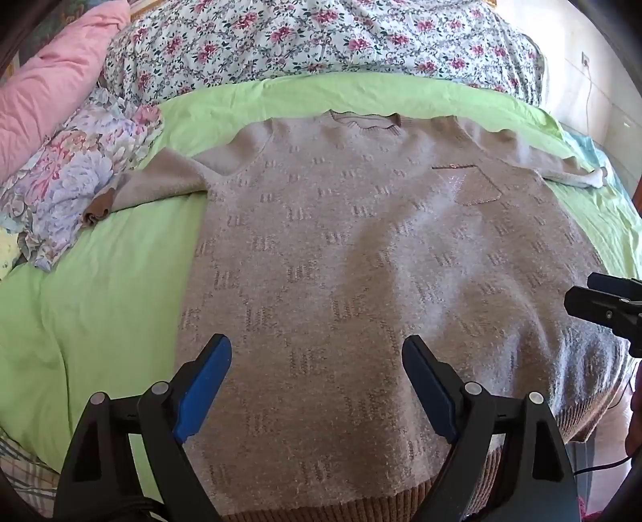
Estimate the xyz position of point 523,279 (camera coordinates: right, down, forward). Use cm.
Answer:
(19.8, 1.0, 17.7)

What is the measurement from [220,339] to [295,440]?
3.26 inches

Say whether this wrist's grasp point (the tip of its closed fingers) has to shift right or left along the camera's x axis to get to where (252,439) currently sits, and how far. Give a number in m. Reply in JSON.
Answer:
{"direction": "left", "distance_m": 0.041}

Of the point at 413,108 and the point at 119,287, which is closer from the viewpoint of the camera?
the point at 119,287

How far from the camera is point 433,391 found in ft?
0.246

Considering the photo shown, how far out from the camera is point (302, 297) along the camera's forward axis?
19.2cm

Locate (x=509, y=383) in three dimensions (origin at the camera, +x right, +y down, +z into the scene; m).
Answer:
(0.144, 0.085, 0.128)

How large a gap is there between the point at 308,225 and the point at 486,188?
0.252 metres

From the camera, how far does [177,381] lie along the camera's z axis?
0.071 m

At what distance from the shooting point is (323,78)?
474mm

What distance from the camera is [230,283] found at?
0.208 m

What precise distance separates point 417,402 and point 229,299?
16.3 cm

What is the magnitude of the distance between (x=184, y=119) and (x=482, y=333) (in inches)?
26.21

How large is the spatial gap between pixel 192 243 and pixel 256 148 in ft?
0.650

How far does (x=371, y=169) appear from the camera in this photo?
1.011 ft

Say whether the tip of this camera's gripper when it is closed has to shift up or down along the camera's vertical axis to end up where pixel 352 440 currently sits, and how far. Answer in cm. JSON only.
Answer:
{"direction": "down", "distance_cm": 6.9}

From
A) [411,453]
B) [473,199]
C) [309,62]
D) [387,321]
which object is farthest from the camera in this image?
[309,62]

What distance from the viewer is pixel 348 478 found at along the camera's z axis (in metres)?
0.110

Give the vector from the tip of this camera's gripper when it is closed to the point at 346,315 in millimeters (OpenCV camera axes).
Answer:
(22, -1, 45)

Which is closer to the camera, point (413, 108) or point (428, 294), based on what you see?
point (428, 294)

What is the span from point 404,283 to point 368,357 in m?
0.065

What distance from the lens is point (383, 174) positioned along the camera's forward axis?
0.301 m

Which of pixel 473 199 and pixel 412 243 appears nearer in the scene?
pixel 412 243

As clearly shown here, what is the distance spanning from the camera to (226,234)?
0.246 metres

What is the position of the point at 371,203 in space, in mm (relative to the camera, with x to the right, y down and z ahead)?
(61, -72, 263)

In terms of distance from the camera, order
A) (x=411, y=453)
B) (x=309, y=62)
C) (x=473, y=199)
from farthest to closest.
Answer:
(x=309, y=62)
(x=473, y=199)
(x=411, y=453)

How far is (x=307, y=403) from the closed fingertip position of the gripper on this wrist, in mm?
51
